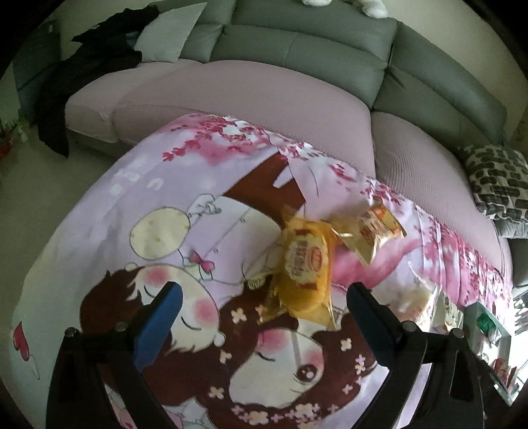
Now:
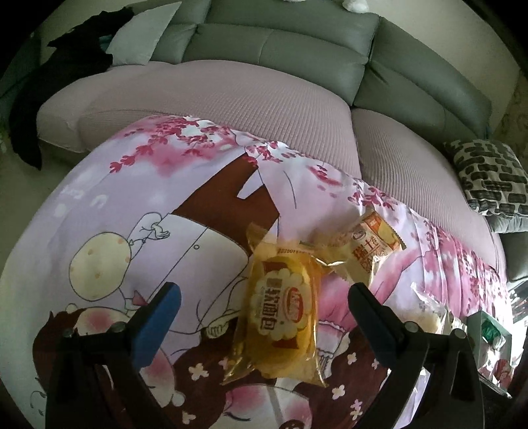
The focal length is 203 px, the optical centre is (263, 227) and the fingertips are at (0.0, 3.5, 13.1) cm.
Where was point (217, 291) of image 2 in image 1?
[257, 254]
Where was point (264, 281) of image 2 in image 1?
[295, 242]
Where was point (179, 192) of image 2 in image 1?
[226, 179]
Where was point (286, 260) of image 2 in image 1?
[312, 228]
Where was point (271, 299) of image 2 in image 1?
[299, 254]
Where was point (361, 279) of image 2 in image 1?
[365, 251]
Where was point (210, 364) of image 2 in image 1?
[248, 310]
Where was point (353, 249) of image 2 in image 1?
[360, 228]
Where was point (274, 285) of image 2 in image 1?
[301, 245]
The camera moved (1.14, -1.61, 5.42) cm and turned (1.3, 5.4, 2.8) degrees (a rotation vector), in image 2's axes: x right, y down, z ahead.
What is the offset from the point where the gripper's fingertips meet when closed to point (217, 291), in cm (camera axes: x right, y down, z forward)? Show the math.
Same point in image 1: (257, 254)
Lens distortion: too large to triangulate
Depth by eye ~ 14.1 cm
Right of the camera ~ -3.3 cm
Down from the camera ~ 4.7 cm
From the fingertips = (right, down, depth) - fingertips = (-3.3, 4.7, 14.1) - (0.0, 3.5, 13.1) = (-3.3, 1.2, 1.0) cm
Would the fingertips close on that exact spot? maybe
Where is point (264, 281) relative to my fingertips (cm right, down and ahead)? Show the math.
Same point in image 1: (295, 242)
Lens distortion: small
Corrected for the turn = (295, 242) rotated by (-1.3, -5.4, -2.8) degrees = (276, 245)
Parallax in y = 245 - 281 = -36 px
Pixels from centre = 245 - 227 = 18 px
Depth = (focal length * move down - pixels from centre * move ahead) / parallax = (203 * (-1.61) - 18 * 5.42) / (-36) = (-326.83 - 97.56) / (-36) = -424.39 / (-36) = 11.8 cm
Right of the camera = (x - centre x) * depth / focal length = (264 - 263) * 11.8 / 203 = 0.1 cm
Down from the camera = (y - centre y) * depth / focal length = (281 - 227) * 11.8 / 203 = 3.1 cm
From the fingertips = (right, down, depth) - fingertips = (0.1, 3.1, 11.8) - (0.0, 3.5, 13.1) = (0.1, -0.4, -1.3) cm
Would the fingertips close on that exact spot? yes
